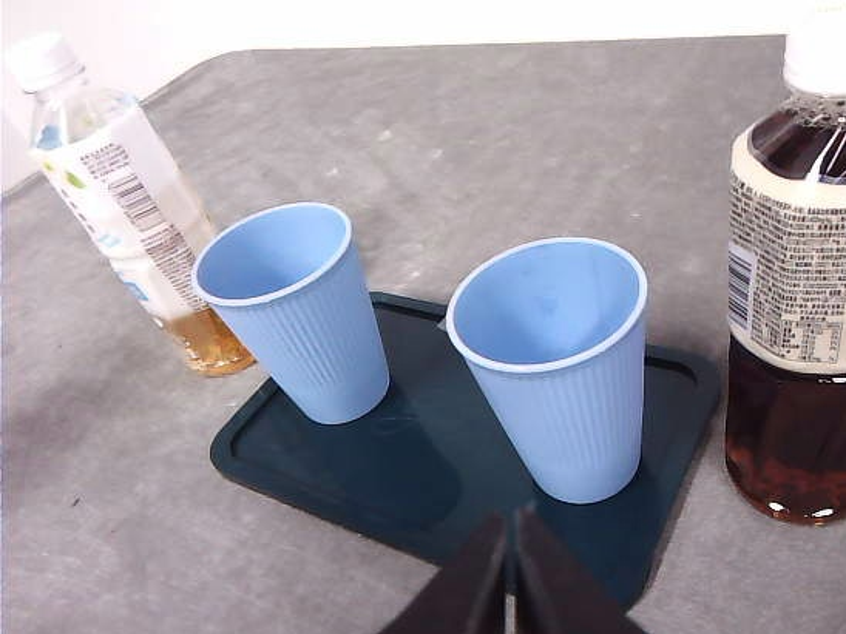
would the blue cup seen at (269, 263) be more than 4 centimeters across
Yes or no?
Yes

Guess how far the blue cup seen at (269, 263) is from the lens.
38.3 centimeters

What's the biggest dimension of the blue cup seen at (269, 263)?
11.9 centimeters

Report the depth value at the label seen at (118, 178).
35.8 centimeters

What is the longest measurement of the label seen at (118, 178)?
11.2 centimeters

